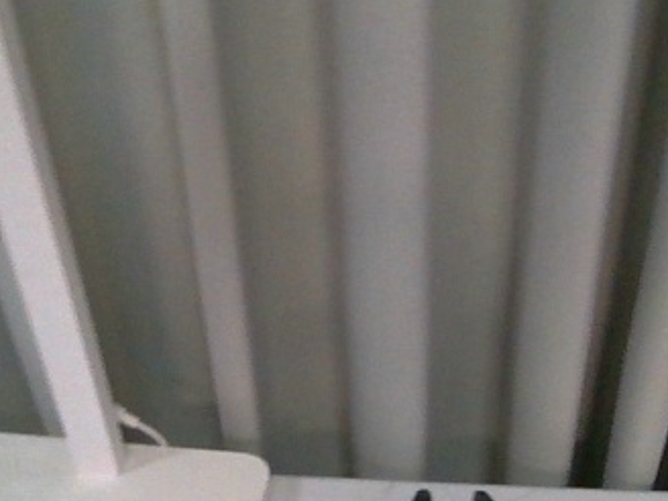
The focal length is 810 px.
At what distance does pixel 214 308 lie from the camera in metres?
0.519

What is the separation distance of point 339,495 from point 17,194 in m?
0.269

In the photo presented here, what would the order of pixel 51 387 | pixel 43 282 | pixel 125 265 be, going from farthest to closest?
pixel 125 265 → pixel 51 387 → pixel 43 282

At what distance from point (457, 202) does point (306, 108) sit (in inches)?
4.14

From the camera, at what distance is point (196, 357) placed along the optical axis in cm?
57.7

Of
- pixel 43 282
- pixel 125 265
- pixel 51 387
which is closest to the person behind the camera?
pixel 43 282

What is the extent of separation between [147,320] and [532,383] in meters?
0.268

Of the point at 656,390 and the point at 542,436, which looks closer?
the point at 656,390

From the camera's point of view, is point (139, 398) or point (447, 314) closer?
point (447, 314)

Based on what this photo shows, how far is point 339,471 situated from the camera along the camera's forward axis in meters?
0.605

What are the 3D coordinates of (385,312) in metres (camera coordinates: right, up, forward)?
(0.032, -0.039, 0.505)

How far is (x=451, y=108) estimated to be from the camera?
0.463m

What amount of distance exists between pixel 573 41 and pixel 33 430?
1.582 feet

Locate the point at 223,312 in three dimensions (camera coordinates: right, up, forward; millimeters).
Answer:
(-71, -40, 520)

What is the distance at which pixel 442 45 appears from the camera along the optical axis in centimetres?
44.6

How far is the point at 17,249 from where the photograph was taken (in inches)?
16.53

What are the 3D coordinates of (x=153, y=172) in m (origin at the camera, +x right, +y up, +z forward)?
(-0.113, 0.048, 0.520)

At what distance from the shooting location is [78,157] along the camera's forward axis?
0.520m

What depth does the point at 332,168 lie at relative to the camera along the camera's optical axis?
1.632 feet

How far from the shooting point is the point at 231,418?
558 mm

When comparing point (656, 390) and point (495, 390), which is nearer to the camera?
point (656, 390)

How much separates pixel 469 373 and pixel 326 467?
137 millimetres

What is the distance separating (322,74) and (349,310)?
14.7 cm
